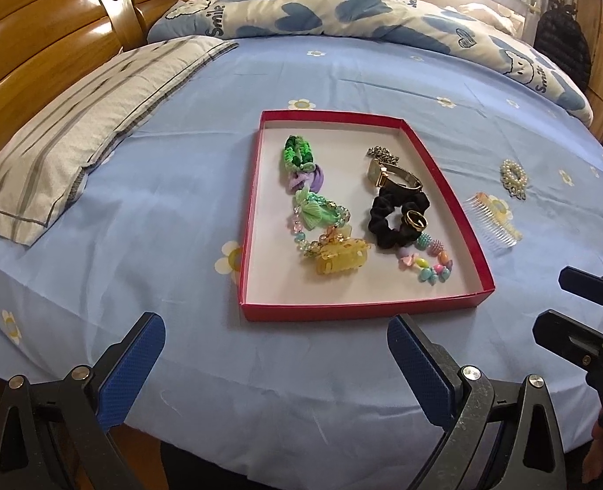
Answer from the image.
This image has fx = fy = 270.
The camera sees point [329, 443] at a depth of 147 mm.
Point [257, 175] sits 270 mm from the camera.
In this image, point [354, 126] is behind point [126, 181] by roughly 72 mm.
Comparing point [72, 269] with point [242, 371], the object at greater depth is point [72, 269].
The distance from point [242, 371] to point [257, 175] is 189 mm.
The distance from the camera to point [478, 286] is 208 mm.
